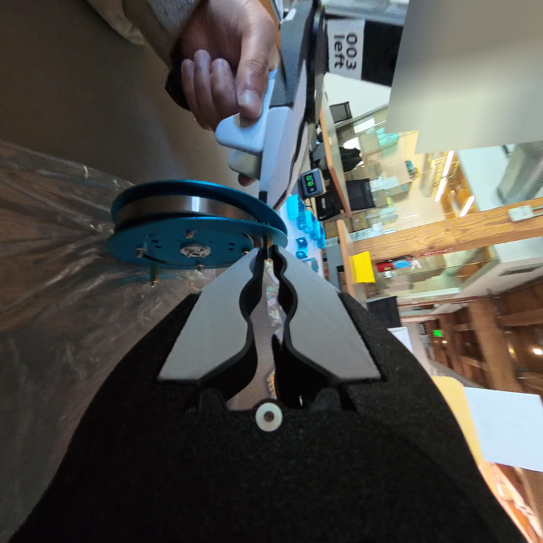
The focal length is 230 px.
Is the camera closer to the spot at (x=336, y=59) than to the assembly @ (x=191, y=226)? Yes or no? no
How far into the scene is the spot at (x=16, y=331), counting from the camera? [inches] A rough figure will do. 5
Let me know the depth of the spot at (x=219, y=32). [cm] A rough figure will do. 17
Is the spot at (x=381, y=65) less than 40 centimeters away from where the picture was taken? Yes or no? yes
